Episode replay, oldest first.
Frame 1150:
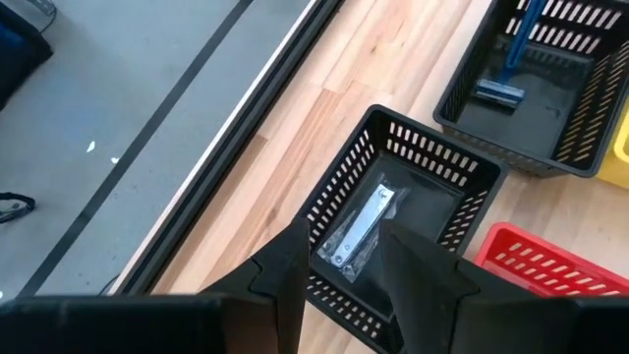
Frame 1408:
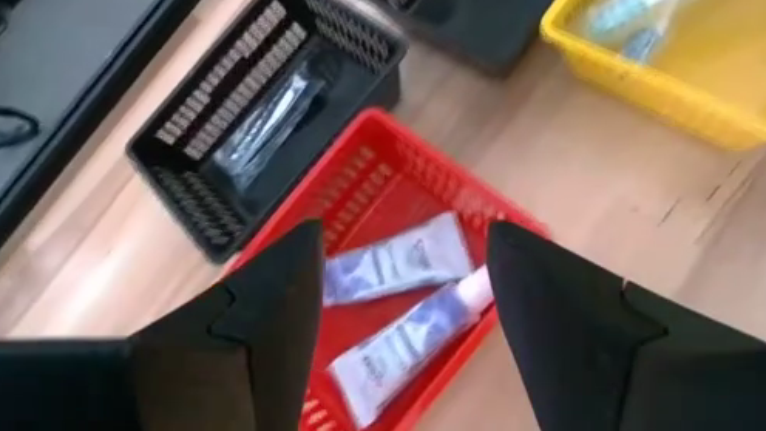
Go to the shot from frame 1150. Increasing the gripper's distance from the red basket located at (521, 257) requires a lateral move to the left.
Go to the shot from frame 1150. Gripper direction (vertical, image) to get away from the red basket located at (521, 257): up.
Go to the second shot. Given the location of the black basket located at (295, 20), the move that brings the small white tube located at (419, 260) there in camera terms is 76 mm to the left, 148 mm up and 73 mm forward.
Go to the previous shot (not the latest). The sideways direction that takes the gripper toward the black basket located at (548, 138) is right.
